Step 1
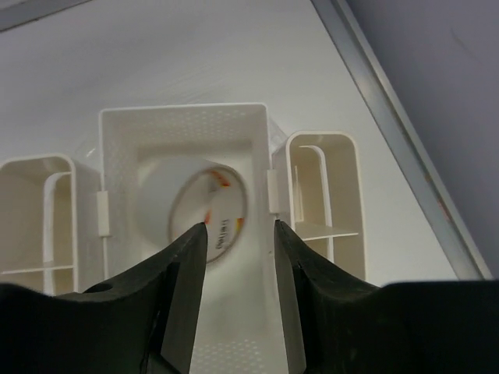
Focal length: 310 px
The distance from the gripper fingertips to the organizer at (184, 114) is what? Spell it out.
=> Five inches
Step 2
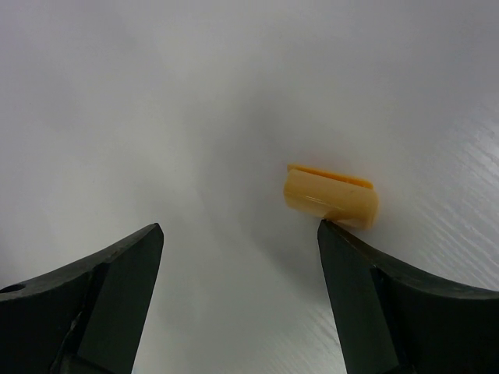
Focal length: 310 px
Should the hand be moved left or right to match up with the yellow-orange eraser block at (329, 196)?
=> Right
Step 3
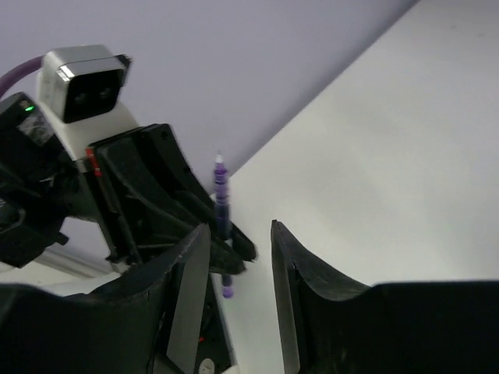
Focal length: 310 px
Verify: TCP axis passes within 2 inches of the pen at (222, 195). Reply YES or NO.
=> YES
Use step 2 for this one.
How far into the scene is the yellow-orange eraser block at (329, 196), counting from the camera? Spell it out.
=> Five inches
